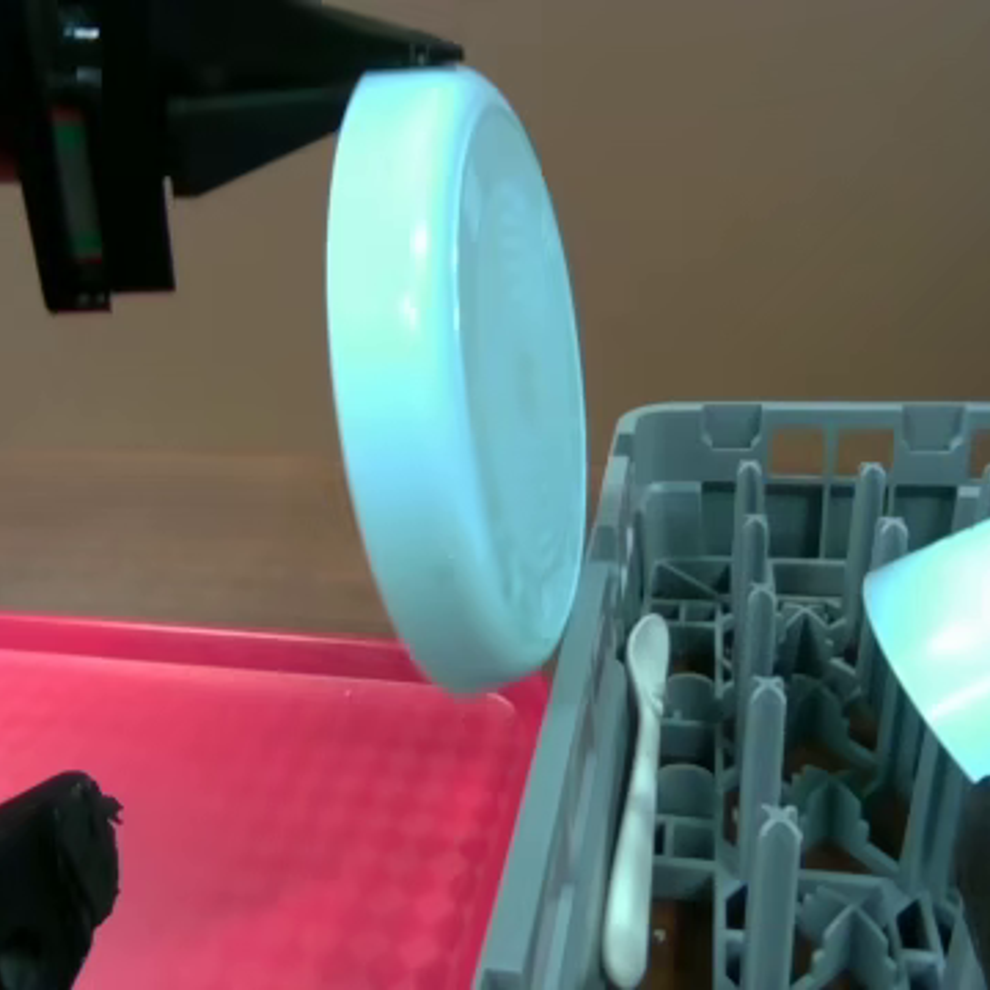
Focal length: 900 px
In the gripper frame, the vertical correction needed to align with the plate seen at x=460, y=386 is 1.2 cm up.
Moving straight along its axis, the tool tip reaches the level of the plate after 11.3 cm.
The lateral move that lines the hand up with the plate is 1.6 cm to the left.
